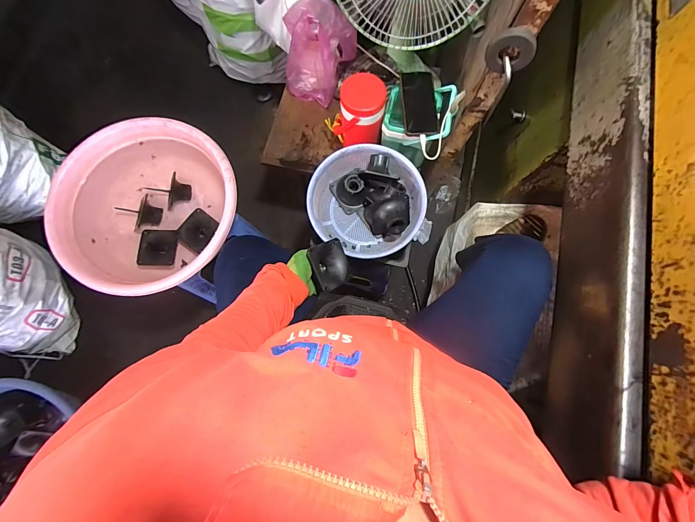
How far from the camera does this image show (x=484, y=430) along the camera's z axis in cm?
25.3

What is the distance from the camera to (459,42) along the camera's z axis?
92.3cm

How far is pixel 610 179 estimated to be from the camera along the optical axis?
0.492 metres

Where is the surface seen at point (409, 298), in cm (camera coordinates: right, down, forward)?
(24.4, 14.7, 125.6)

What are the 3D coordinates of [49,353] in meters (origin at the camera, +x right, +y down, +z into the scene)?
(-1.164, 0.360, 1.248)

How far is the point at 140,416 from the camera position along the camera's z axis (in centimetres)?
18.4

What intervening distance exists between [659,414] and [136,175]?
1128 mm

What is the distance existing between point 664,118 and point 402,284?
0.896 m

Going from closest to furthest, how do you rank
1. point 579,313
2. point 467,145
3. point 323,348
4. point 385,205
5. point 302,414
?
point 302,414 → point 323,348 → point 579,313 → point 385,205 → point 467,145

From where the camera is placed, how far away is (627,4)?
55.1 centimetres

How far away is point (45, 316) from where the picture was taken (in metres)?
1.178

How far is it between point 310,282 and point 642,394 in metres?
0.521

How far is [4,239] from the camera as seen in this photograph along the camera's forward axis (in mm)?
1142

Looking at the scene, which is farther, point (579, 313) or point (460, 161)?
point (460, 161)

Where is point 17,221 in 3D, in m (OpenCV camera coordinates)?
(-1.415, -0.170, 1.370)

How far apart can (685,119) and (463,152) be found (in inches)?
39.15

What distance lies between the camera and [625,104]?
19.63 inches

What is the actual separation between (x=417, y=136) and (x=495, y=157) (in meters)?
0.428

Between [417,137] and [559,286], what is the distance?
1.396ft

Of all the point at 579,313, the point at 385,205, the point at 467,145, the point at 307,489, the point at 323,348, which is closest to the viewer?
the point at 307,489

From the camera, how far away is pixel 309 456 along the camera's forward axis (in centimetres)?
17.5

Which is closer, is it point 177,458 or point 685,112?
point 177,458

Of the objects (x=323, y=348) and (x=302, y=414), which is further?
(x=323, y=348)
